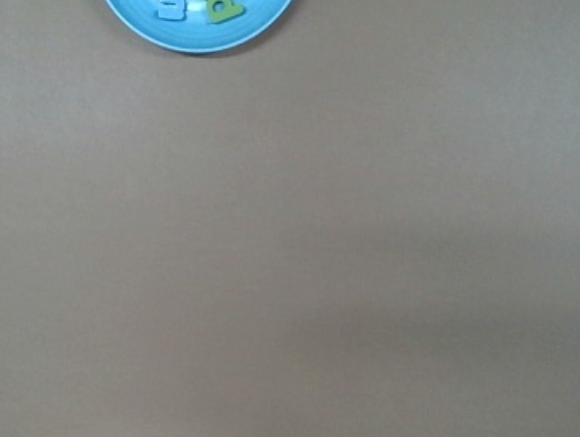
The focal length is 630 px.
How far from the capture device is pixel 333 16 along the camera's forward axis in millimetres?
603

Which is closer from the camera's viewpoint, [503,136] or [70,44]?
[70,44]

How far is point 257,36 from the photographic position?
600 mm

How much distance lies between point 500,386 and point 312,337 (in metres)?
0.20

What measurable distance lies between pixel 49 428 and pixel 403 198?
433mm

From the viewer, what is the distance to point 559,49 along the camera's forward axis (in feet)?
2.04

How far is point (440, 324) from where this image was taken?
64.2 centimetres

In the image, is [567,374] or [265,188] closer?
[265,188]

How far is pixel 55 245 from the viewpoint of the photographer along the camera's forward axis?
0.61 meters

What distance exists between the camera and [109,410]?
2.060ft

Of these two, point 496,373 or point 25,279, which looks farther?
point 496,373

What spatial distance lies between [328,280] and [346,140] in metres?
0.14

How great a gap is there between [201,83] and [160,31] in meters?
0.06

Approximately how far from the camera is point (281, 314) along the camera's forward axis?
630mm

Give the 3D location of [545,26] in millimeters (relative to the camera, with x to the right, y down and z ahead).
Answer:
(236, -178, 617)

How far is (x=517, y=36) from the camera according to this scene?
61.7cm

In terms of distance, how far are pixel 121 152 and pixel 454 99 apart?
0.32 meters

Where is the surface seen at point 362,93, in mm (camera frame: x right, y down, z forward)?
(68, -119, 612)

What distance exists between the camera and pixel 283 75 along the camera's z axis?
605 millimetres

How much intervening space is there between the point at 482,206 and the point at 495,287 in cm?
8.2

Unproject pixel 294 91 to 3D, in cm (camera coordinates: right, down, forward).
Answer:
(0.3, -12.1, 60.8)
